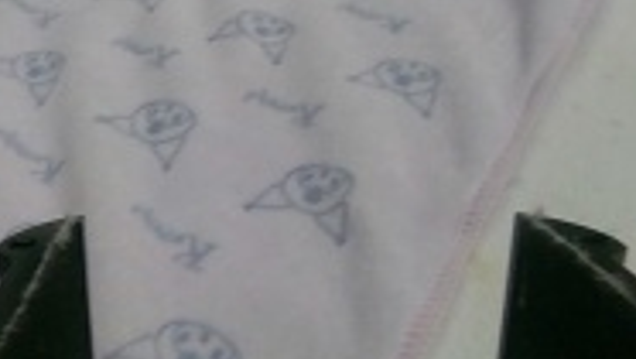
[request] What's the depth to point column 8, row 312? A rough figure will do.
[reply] 7 centimeters
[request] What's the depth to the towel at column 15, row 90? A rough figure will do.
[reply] 23 centimeters
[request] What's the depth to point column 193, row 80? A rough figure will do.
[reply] 23 centimeters
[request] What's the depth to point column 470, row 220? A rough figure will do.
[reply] 20 centimeters
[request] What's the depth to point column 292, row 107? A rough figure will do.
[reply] 23 centimeters
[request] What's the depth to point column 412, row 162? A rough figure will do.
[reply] 21 centimeters
